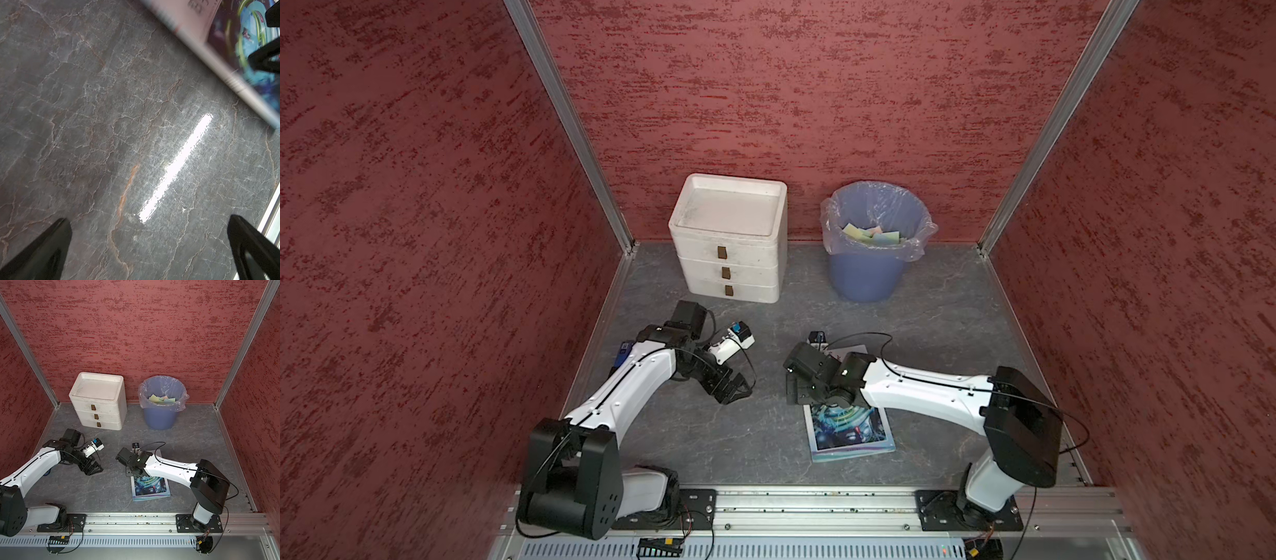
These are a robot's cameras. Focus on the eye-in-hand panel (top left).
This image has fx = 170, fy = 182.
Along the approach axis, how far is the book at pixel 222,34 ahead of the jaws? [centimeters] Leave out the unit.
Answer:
18.8
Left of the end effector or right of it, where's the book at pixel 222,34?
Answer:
right
